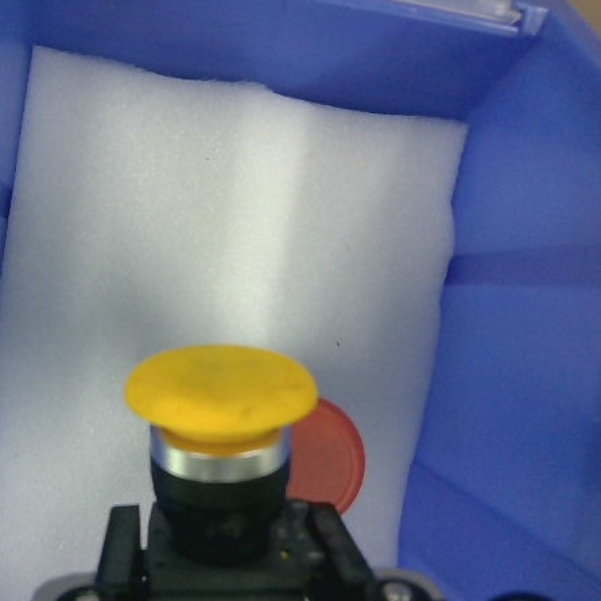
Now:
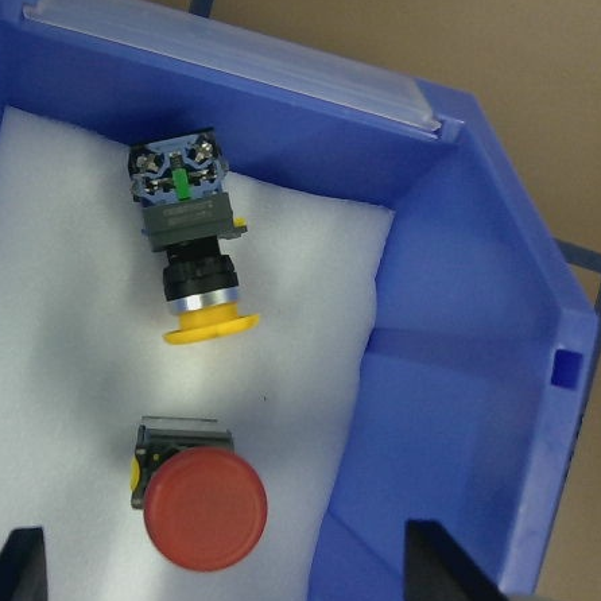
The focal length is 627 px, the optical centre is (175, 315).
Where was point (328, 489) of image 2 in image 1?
[413, 437]
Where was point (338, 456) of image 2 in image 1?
[422, 400]
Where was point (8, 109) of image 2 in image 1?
[37, 49]
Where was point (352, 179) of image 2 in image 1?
[419, 93]
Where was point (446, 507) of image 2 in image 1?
[568, 442]
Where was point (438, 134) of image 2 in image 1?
[519, 26]
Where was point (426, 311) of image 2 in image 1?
[519, 229]
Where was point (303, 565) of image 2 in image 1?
[392, 520]
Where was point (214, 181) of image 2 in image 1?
moved
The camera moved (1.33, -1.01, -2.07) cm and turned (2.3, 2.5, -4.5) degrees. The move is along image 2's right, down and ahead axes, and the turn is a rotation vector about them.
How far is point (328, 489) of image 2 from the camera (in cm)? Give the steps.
Match in image 1: (413, 437)
Lens distortion: small
Corrected for the turn = (413, 437) rotated by (-2.3, -2.5, 4.5) degrees = (373, 478)
Parallax in x = 373 - 328 = 45 px
Pixels from centre = 373 - 175 = 198 px
Depth = (focal length · move right - pixels from centre · move ahead) / parallax = (627 · 1.33 - 198 · (-2.07)) / 45 = (833.91 - (-409.86)) / 45 = 1243.77 / 45 = 27.6 cm
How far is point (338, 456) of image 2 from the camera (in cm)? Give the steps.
Match in image 1: (422, 400)
Lens distortion: small
Corrected for the turn = (422, 400) rotated by (-2.3, -2.5, 4.5) degrees = (384, 442)
Parallax in x = 384 - 338 = 46 px
Pixels from centre = 384 - 175 = 209 px
Depth = (focal length · move right - pixels from centre · move ahead) / parallax = (627 · 1.33 - 209 · (-2.07)) / 46 = (833.91 - (-432.63)) / 46 = 1266.54 / 46 = 27.5 cm
